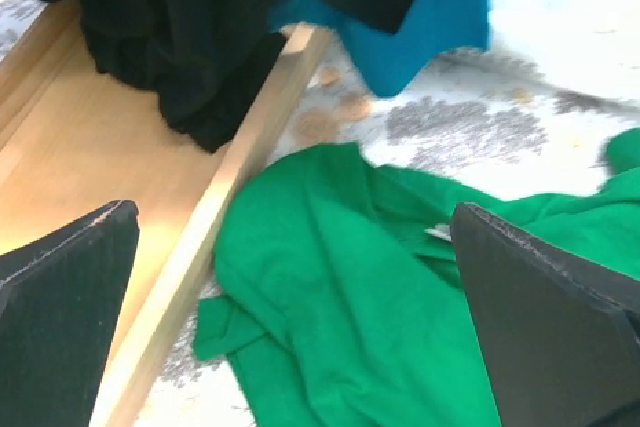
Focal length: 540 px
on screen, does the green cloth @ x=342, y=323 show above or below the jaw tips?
Below.

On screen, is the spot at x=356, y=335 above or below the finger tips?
Below.

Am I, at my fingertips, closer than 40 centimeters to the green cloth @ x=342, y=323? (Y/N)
Y.

